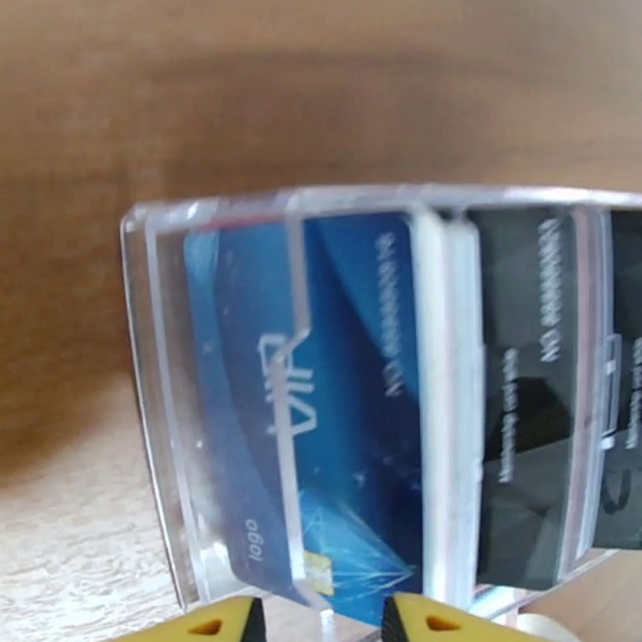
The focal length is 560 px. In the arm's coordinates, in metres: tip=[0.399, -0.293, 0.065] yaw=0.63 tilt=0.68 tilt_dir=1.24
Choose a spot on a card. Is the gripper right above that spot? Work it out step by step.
Card: pixel (344, 365)
Going straight down, the gripper lands at: (294, 565)
Offset right in the picture ≈ 0.004 m
Offset up in the picture ≈ 0.043 m
Picture right, in the arm's axes = (cos(yaw), sin(yaw)) = (cos(0.63), sin(0.63)) = (0.808, 0.589)
Picture up, in the arm's axes = (-sin(yaw), cos(yaw)) = (-0.589, 0.808)
Move = offset right · picture right + offset up · picture up = 0.004 · (0.808, 0.589) + 0.043 · (-0.589, 0.808) = (-0.022, 0.037) m
Goal = tip + move = (0.399, -0.293) + (-0.022, 0.037) = (0.377, -0.256) m
Distance to move = √((-0.022)² + 0.037²) = 0.043 m
Lined up (within 0.02 m)? 0.043 ≥ 0.02, so no
